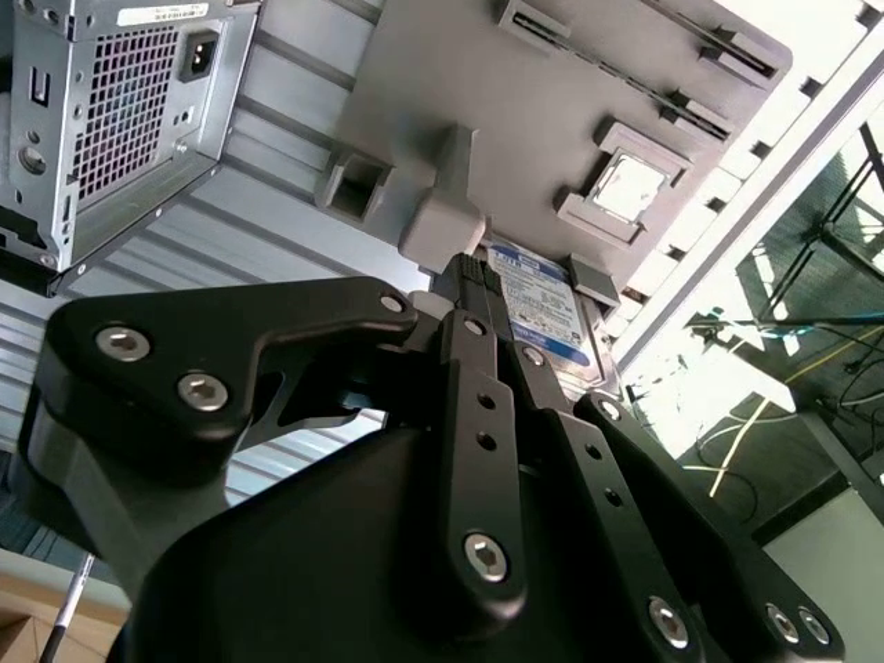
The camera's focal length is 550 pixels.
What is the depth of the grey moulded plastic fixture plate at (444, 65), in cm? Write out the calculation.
True size ≈ 22.5 cm
Edges: (356, 82), (721, 155)
Size in the image = √((721 − 356)² + (155 − 82)²) = 372 px
Distance = focal length × true size ÷ size in the image = 550 × 22.5 ÷ 372 = 33.3 cm
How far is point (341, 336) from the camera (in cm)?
10.3
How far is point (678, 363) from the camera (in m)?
1.417
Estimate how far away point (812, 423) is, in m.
1.359
